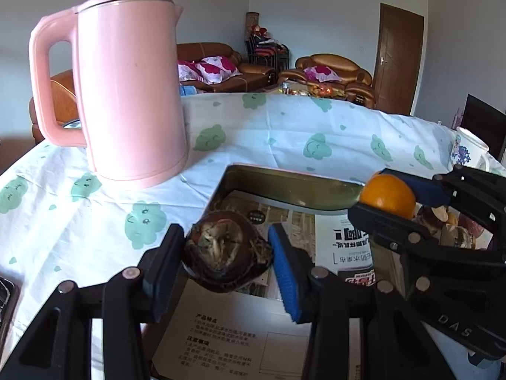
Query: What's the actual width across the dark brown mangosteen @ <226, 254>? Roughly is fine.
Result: Width-wise, the dark brown mangosteen @ <226, 254> comes in at 40 millimetres.
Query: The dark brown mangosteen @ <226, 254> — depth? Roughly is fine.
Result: Along the camera's viewing axis, the dark brown mangosteen @ <226, 254> is 98 millimetres out.
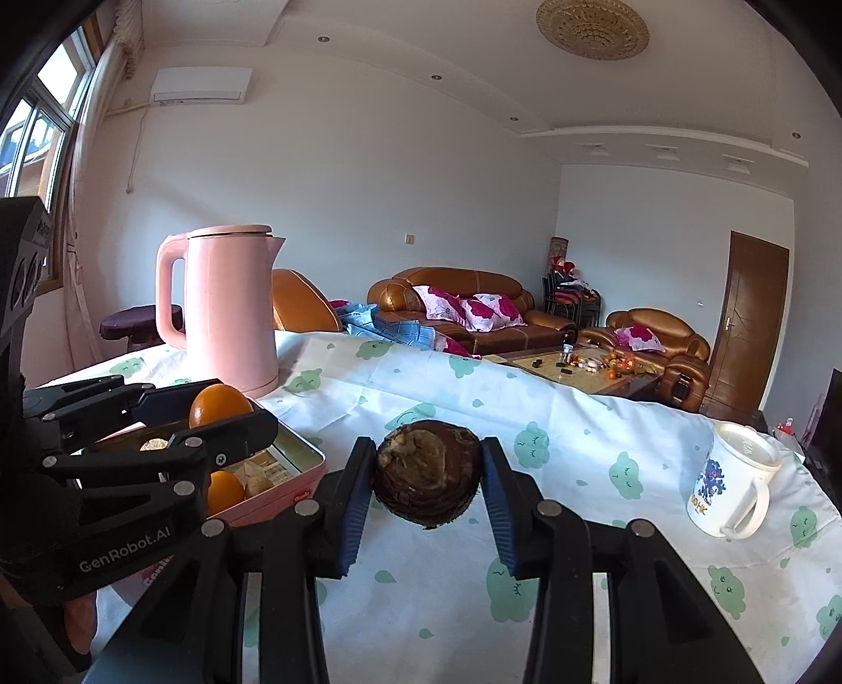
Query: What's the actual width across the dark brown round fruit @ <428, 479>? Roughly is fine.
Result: Width-wise, the dark brown round fruit @ <428, 479> comes in at 35 millimetres.
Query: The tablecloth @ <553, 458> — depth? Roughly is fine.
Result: Along the camera's viewing axis, the tablecloth @ <553, 458> is 335 millimetres out.
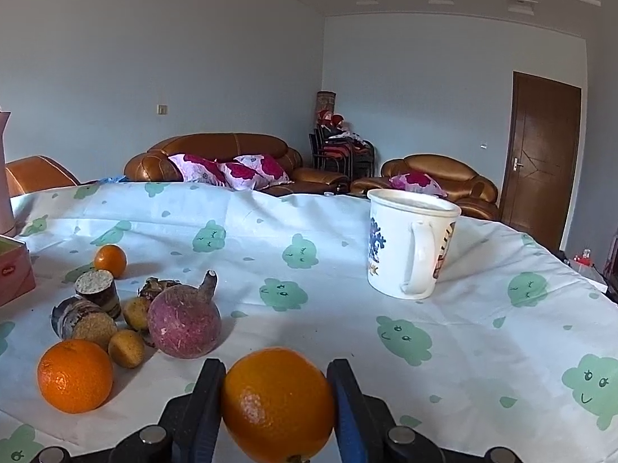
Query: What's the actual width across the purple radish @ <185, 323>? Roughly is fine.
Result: Width-wise, the purple radish @ <185, 323> comes in at 48 millimetres.
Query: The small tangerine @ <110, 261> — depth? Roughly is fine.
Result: Along the camera's viewing axis, the small tangerine @ <110, 261> is 327 millimetres out.
